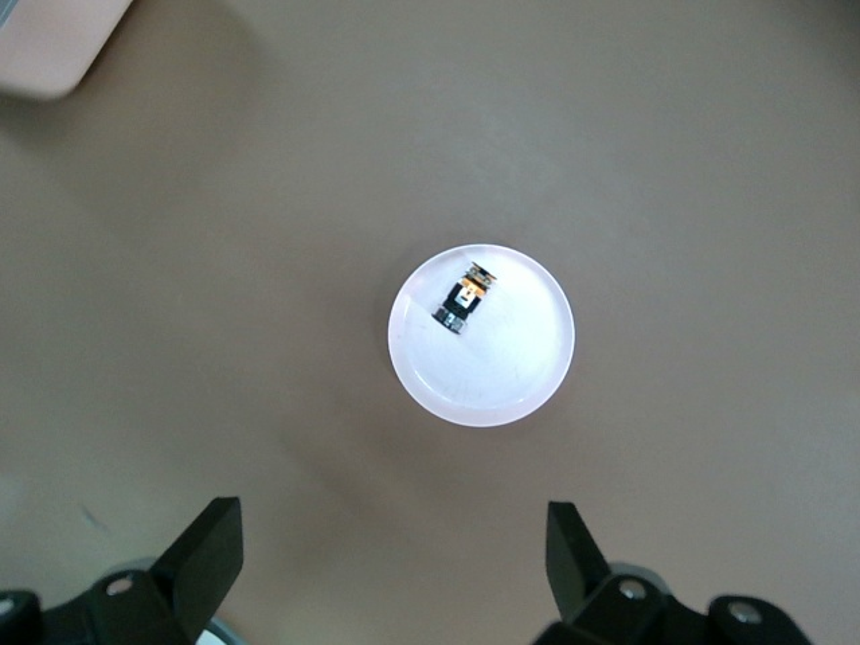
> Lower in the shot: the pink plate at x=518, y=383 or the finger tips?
In the shot, the finger tips appear lower than the pink plate at x=518, y=383.
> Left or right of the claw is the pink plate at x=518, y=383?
Right for the pink plate at x=518, y=383.
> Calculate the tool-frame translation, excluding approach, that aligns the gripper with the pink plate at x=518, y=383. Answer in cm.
It's 10.2 centimeters to the right and 4.4 centimeters down in the gripper's frame.
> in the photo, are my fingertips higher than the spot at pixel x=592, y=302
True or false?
False.
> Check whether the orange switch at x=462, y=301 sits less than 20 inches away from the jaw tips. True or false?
true
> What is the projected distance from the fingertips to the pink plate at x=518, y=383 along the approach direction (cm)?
About 37.1 centimeters, forward only.
